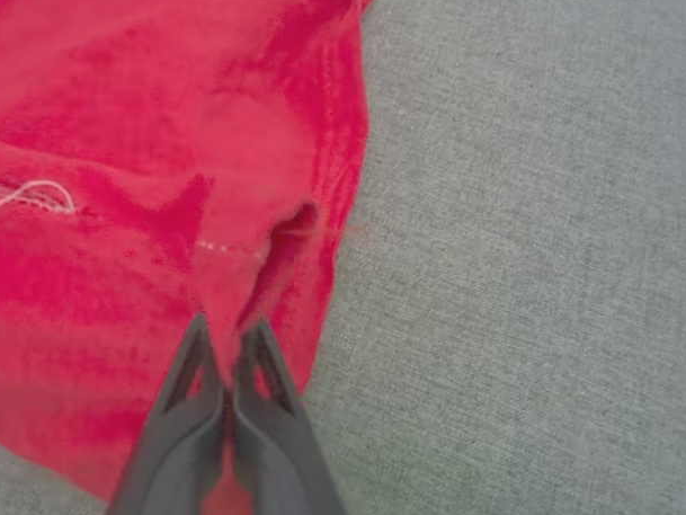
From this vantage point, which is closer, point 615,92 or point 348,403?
point 348,403

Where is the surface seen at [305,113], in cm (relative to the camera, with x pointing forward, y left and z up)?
(19.2, 1.3, 5.0)

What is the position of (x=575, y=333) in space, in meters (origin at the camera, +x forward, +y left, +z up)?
(0.183, -0.067, -0.022)

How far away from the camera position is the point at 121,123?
17.4 cm

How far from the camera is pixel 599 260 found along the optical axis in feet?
0.643

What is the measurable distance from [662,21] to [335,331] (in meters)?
0.206

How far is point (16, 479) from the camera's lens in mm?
139

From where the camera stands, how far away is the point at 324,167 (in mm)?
185

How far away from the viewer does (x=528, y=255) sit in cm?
19.2

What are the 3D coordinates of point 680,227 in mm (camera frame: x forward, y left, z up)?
(208, -109, 10)

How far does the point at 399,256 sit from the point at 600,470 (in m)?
0.078

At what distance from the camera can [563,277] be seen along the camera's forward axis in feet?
0.626

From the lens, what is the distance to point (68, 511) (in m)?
0.139

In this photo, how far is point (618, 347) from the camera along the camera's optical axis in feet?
0.605

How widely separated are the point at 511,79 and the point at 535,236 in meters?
0.067

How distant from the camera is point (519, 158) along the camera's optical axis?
20.8cm

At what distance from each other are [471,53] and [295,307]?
0.131 meters

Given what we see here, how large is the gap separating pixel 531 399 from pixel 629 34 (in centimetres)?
16.7

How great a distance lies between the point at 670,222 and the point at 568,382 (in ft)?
0.235

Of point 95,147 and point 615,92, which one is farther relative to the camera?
point 615,92
